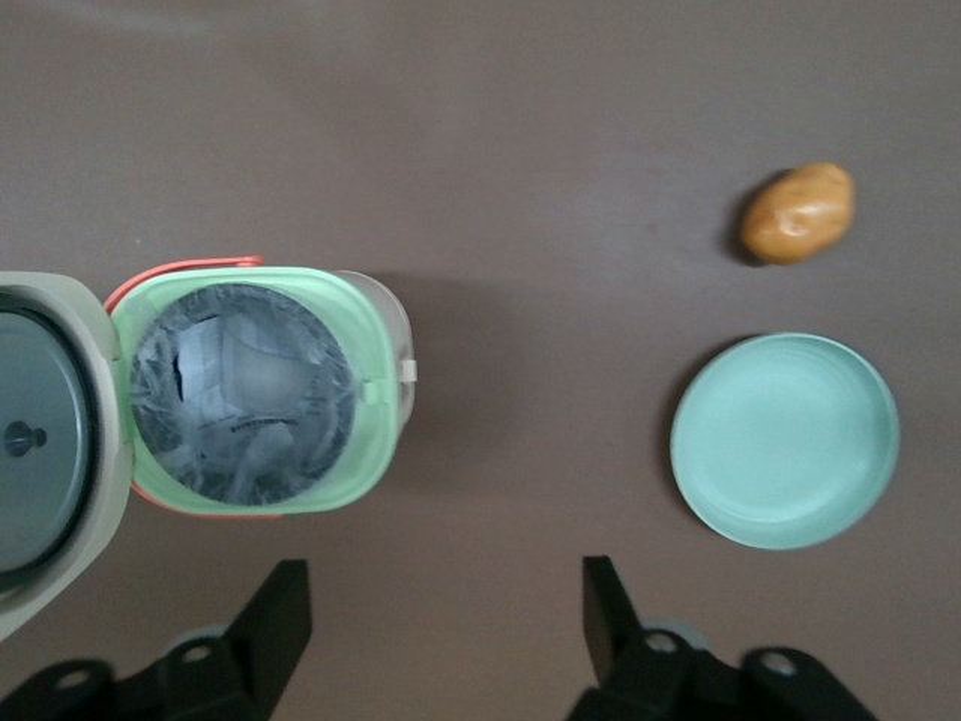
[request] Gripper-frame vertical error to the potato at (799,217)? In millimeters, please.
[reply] up 128 mm
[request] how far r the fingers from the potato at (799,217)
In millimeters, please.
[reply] ~424 mm
